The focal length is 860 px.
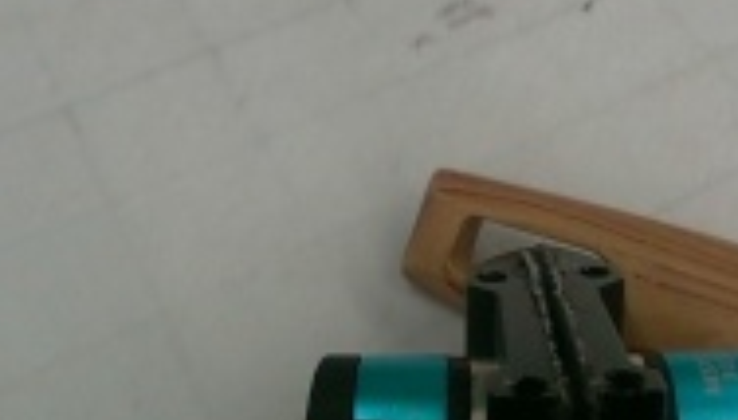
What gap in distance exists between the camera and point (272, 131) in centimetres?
13.1

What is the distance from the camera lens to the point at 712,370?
0.073 m

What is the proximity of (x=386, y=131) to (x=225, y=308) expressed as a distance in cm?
3.6

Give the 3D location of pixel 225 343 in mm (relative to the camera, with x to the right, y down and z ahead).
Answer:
(-19, 18, 113)

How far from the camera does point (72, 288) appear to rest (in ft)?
0.389

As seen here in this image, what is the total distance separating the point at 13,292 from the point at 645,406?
8.7 centimetres

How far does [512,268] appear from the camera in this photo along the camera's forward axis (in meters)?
0.094

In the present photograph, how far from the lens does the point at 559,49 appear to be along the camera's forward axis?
0.138 metres

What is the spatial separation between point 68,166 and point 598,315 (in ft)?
0.271

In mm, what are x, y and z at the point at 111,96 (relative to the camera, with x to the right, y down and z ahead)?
(-38, -17, 135)

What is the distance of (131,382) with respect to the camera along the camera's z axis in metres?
0.111

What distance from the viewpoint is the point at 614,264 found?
9.1cm

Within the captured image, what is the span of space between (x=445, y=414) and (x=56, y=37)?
9.7 centimetres

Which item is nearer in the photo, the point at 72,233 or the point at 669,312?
the point at 669,312

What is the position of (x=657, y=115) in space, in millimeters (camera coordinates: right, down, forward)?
(45, -15, 131)

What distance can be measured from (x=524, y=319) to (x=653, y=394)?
1.7 centimetres

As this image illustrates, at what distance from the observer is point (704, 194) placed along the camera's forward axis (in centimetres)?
12.3

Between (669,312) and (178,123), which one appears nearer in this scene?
(669,312)

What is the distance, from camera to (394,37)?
0.140m

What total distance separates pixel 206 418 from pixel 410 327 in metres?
0.029
